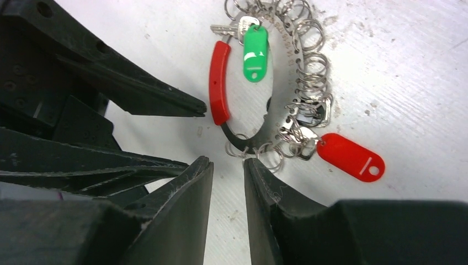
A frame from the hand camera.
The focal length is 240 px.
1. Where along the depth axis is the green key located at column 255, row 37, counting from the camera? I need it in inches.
8.3 in
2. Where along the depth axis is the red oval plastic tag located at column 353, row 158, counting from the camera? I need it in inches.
6.8 in
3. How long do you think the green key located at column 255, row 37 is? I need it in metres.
0.050 m
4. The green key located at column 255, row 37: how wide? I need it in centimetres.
2.2 cm
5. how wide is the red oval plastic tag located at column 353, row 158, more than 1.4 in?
no
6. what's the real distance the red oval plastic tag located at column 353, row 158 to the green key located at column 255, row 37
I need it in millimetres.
129 mm
